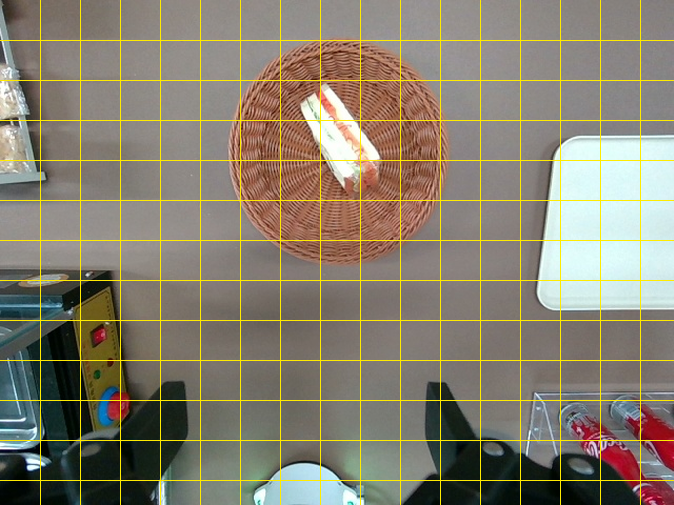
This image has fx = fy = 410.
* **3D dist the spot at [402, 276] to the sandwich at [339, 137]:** 244 mm
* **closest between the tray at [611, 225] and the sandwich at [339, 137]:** the sandwich
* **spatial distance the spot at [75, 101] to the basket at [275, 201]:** 315 mm
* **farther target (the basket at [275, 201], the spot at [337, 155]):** the basket at [275, 201]
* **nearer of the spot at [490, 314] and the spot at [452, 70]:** the spot at [452, 70]
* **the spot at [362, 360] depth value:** 673 mm
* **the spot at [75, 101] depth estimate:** 576 mm
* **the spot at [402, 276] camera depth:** 635 mm
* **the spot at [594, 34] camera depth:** 546 mm
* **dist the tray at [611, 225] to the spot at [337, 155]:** 434 mm
